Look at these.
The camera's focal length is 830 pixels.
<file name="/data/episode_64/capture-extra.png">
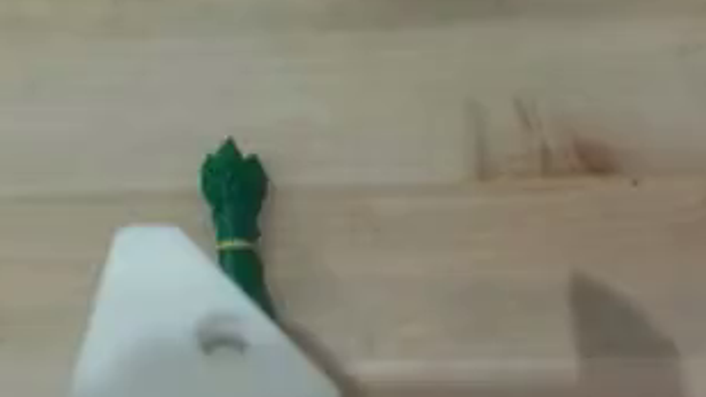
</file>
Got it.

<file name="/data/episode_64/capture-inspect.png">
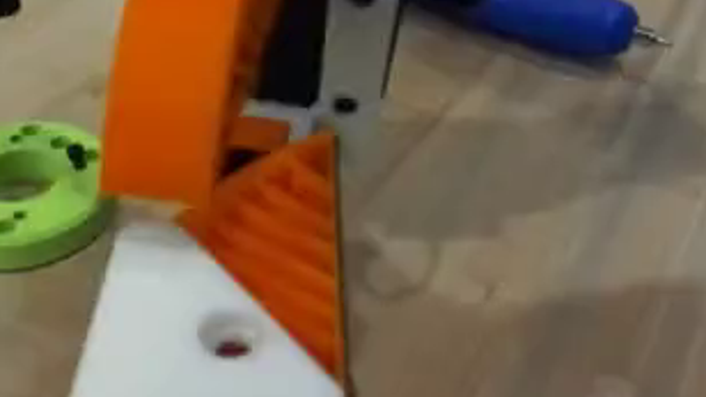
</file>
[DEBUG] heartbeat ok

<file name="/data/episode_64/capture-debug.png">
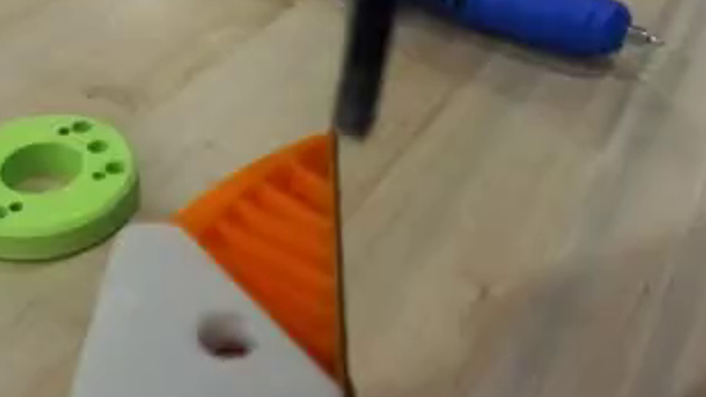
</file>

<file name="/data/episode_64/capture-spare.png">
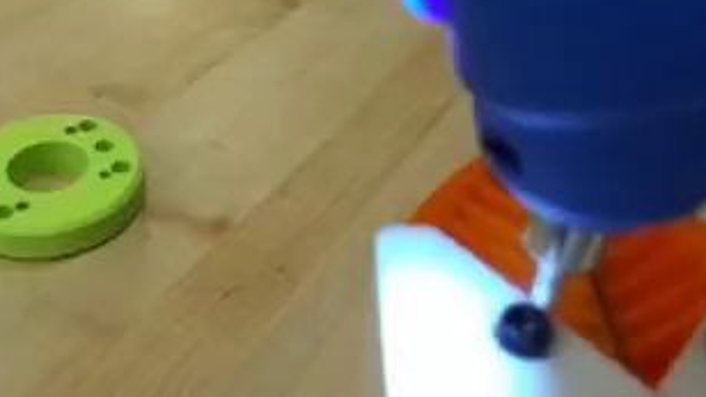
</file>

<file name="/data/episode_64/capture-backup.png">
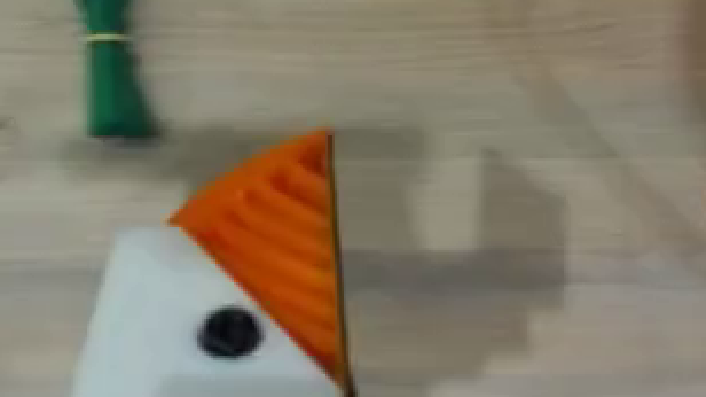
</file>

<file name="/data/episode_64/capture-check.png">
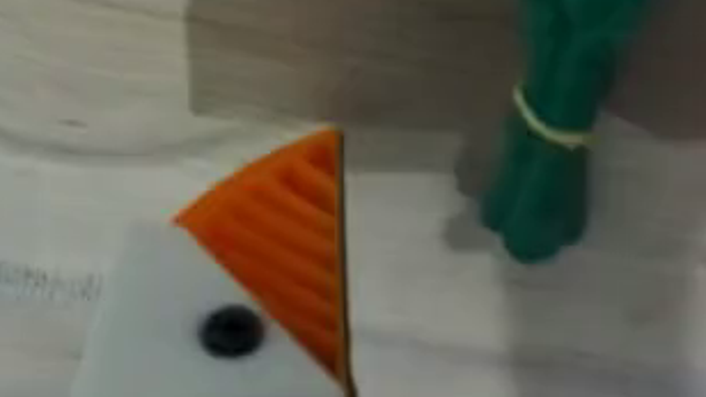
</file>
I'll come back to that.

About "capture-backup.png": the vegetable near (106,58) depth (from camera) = 377mm.
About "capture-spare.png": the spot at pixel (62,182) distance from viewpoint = 410mm.
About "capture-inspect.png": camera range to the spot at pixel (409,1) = 577mm.
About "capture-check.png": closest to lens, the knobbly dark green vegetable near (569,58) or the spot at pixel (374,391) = The knobbly dark green vegetable near (569,58).
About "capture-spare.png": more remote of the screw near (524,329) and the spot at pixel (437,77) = The spot at pixel (437,77).
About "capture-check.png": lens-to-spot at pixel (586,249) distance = 248mm.
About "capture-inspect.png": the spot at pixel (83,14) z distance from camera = 540mm.
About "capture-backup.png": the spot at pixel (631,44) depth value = 436mm.
